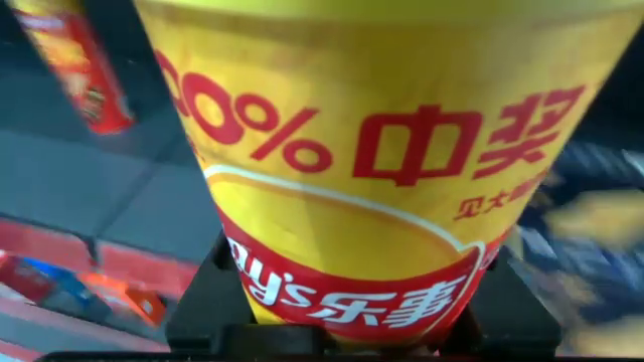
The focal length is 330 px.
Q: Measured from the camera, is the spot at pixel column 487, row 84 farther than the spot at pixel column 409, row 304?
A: no
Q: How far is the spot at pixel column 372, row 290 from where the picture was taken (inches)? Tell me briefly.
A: Estimated at 2.2 inches.
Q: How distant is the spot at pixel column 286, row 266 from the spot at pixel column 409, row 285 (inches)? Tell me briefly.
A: About 0.8 inches apart.
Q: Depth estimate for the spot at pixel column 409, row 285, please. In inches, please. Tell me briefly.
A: That's 2.2 inches.
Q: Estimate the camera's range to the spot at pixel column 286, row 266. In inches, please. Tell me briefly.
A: About 2.2 inches from the camera.
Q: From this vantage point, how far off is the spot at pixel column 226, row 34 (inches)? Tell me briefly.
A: 1.4 inches from the camera.
